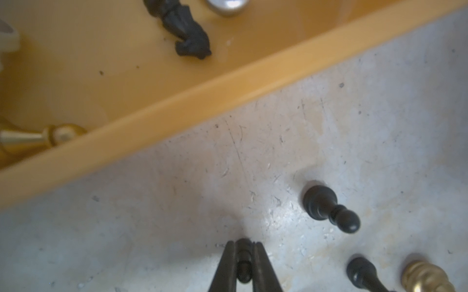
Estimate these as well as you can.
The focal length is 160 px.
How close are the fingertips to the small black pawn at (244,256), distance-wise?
0.6 centimeters
